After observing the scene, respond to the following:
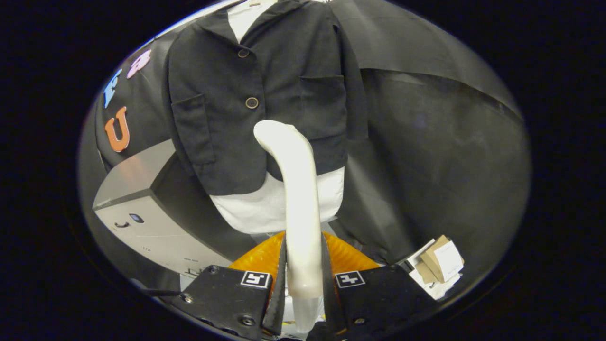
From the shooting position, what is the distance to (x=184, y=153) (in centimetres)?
26.5

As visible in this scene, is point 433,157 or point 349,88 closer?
point 349,88

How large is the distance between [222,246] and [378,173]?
2.419 ft

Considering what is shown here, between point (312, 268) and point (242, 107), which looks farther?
point (242, 107)

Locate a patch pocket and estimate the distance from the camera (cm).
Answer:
(191, 127), 21.7 cm

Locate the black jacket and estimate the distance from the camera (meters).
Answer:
(255, 108), 0.234 meters

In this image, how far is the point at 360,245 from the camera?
981 mm

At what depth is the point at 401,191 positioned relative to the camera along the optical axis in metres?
0.58

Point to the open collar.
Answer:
(243, 21)

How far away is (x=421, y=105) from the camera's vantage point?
0.33 m

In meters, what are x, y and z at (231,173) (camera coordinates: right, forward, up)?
(-0.142, 0.279, -0.006)

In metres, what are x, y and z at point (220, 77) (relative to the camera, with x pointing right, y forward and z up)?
(-0.146, 0.188, 0.190)

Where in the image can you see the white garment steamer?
(295, 189)

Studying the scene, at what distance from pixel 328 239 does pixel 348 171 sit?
79.9cm

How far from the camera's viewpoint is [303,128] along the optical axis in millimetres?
273

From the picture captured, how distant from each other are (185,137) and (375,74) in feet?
2.09

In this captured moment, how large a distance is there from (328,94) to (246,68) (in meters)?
0.16

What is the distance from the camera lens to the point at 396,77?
0.35m

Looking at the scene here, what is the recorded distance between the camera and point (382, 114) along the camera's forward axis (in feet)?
1.63

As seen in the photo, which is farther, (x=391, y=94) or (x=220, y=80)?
(x=391, y=94)

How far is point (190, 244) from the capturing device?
0.880 ft
